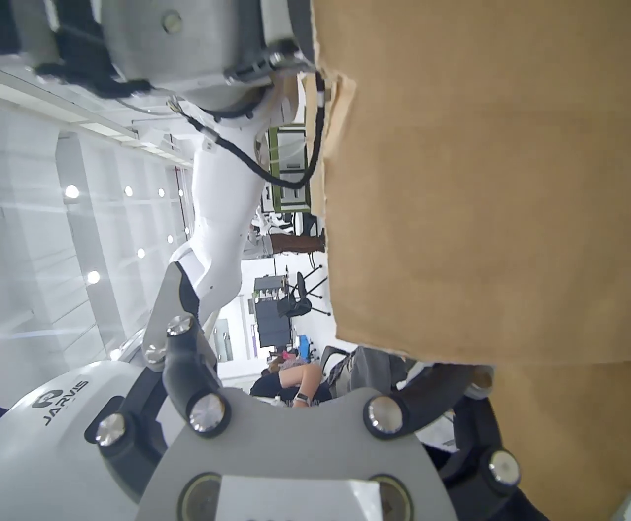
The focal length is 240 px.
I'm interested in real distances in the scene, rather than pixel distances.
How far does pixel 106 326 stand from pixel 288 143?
481.1 centimetres

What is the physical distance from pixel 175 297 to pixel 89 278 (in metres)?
5.579

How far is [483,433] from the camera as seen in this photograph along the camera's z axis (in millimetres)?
65

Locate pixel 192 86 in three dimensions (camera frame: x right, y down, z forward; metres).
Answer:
(-0.054, -0.078, 0.106)

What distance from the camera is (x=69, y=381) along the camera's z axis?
296 millimetres

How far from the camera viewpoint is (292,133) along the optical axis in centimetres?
186.3

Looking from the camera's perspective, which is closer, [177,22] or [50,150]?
[177,22]

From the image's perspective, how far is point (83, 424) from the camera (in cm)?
25.4

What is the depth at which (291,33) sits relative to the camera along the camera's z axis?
7.2 cm

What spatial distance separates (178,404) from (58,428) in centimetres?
33.6

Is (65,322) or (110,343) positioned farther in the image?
(110,343)

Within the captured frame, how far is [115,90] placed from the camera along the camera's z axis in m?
0.095

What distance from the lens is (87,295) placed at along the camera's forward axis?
404.0 centimetres

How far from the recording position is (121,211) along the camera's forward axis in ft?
16.113

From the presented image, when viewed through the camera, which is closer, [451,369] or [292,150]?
[451,369]

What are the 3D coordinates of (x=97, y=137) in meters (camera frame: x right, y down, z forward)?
(-4.261, -2.345, 4.547)

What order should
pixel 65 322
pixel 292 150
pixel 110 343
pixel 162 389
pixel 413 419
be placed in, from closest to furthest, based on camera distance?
pixel 413 419 → pixel 162 389 → pixel 292 150 → pixel 65 322 → pixel 110 343

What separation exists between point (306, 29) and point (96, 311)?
18.649 ft

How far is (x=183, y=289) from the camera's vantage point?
3.84 inches

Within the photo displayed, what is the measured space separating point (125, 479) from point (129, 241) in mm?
6239

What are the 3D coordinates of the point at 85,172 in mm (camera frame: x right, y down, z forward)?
(-4206, -1533, 4264)

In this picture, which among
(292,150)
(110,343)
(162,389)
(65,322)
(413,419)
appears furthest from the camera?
(110,343)

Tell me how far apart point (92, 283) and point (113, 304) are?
0.562m
